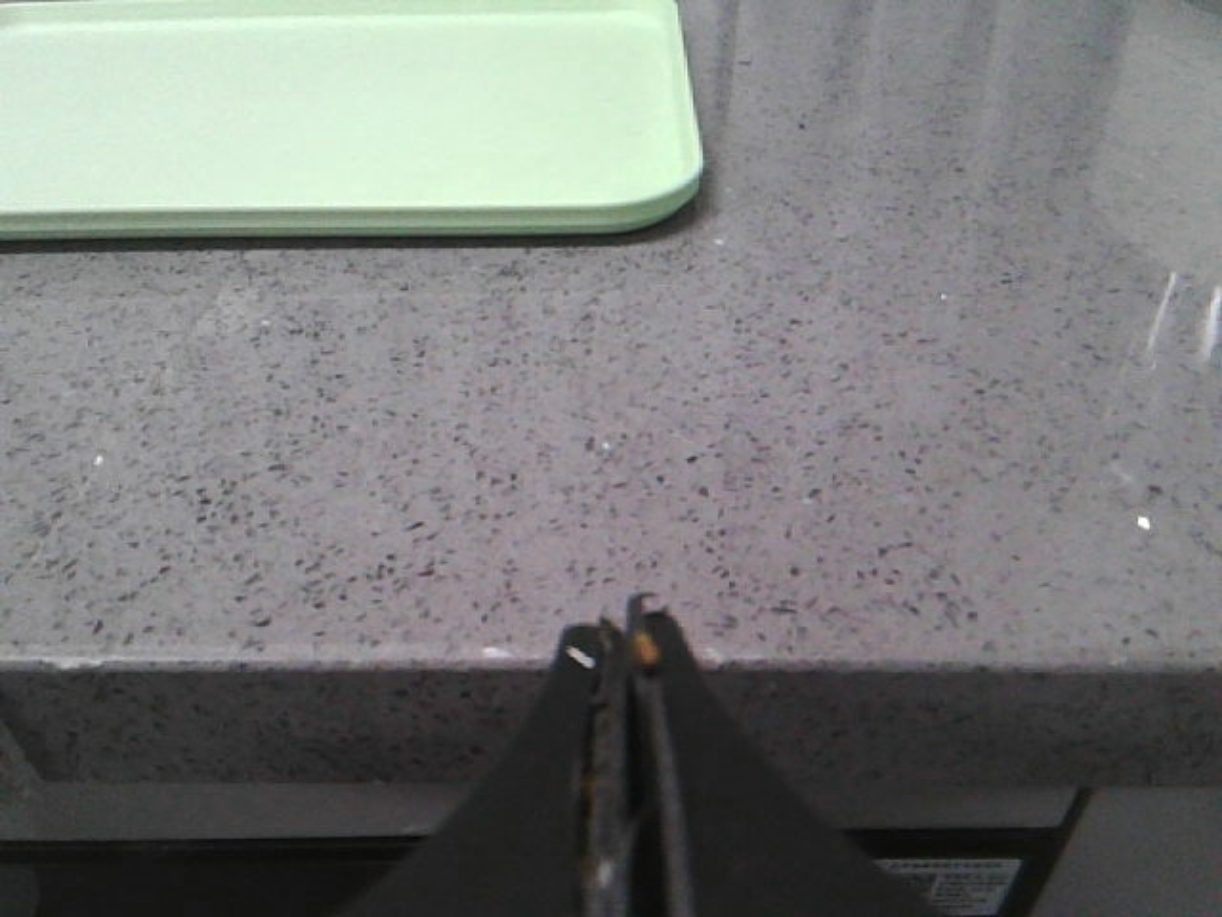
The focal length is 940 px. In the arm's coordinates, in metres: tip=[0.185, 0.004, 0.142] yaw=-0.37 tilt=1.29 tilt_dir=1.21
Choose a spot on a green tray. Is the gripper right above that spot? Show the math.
Green tray: pixel (159, 115)
Spot straight below the gripper: (642, 859)
Gap right in the image ≈ -0.184 m
Gap up in the image ≈ 0.312 m
Image right, in the arm's axes = (cos(yaw), sin(yaw)) = (cos(-0.37), sin(-0.37)) = (0.932, -0.362)
Image up, in the arm's axes = (-sin(yaw), cos(yaw)) = (0.362, 0.932)
Move = gap right × image right + gap up × image up = -0.184 × (0.932, -0.362) + 0.312 × (0.362, 0.932) = (-0.059, 0.357) m
New position = tip + move = (0.185, 0.004) + (-0.059, 0.357) = (0.126, 0.361) m
Distance to move = √((-0.059)² + 0.357²) = 0.362 m
Lined up (within 0.02 m)? 0.362 ≥ 0.02, so no
